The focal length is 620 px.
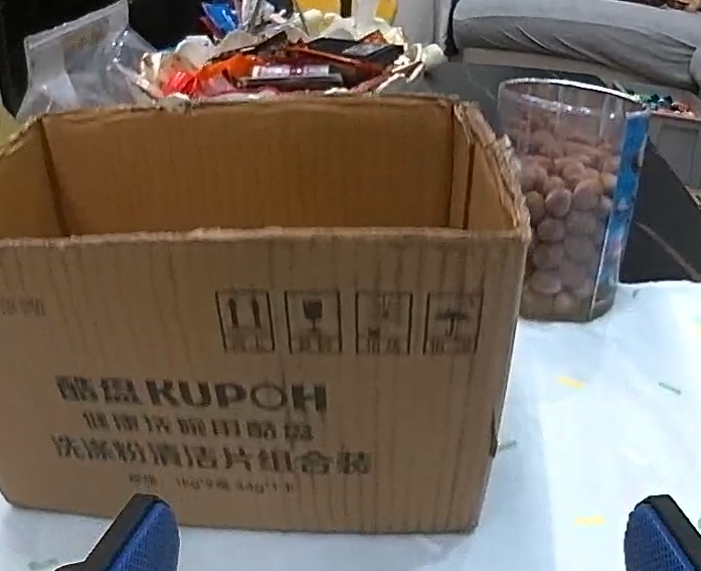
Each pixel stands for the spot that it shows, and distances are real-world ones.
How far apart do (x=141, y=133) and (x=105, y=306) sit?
0.149m

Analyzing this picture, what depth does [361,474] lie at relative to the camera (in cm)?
23.2

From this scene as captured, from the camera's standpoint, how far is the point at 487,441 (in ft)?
0.721

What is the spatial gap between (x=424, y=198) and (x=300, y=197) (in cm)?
6.6

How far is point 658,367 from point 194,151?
0.296 metres

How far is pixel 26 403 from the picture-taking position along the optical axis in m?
0.221

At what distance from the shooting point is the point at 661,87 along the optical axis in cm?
166.9

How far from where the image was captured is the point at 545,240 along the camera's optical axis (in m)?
0.366

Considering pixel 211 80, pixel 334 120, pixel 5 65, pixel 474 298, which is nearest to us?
pixel 474 298

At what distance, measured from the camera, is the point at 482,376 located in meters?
0.201

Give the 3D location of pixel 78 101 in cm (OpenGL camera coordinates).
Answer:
(-26.3, 17.8, -54.0)

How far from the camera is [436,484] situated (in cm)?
23.5

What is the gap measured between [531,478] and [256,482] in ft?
0.437

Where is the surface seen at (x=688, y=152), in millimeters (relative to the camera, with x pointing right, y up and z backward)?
(916, 378, -1496)

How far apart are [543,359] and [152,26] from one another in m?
2.062

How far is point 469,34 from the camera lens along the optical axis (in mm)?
1762

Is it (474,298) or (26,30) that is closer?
(474,298)

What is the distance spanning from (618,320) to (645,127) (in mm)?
129

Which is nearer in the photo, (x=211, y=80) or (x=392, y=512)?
(x=392, y=512)

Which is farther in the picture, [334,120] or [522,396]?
[522,396]

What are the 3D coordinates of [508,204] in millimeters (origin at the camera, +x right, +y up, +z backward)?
(53, 27, -202)

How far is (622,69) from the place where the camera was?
1.683 m

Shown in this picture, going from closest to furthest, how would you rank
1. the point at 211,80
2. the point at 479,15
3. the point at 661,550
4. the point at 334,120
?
1. the point at 661,550
2. the point at 334,120
3. the point at 211,80
4. the point at 479,15
